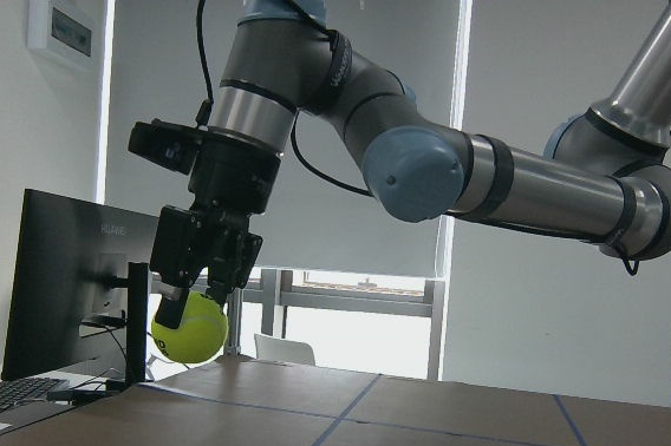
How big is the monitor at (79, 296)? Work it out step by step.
True size ~ 32.5 cm
Edge pixels: (70, 369), (91, 202)
Size in the image = sqrt((91 - 70)**2 + (369 - 202)**2) = 168 px
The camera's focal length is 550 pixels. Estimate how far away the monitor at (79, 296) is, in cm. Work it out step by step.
Depth = focal length * true size / size in the image = 550 * 32.5 / 168 = 106.4 cm
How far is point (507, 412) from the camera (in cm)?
105.5
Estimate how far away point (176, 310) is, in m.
0.46
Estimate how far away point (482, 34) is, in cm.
245.6
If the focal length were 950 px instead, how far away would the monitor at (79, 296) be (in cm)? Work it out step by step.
Depth = focal length * true size / size in the image = 950 * 32.5 / 168 = 183.8 cm
